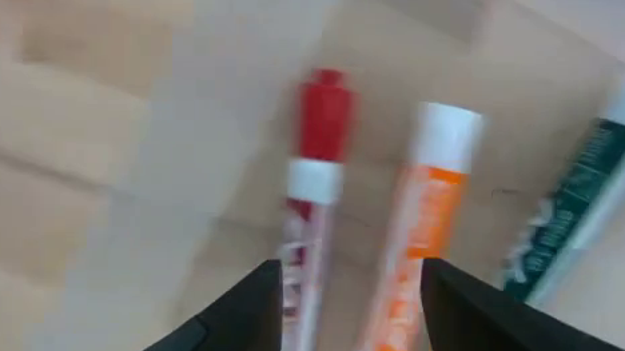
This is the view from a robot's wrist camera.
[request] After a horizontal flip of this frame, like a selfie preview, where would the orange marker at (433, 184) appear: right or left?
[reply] left
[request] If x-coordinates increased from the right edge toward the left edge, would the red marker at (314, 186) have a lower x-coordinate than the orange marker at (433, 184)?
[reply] no
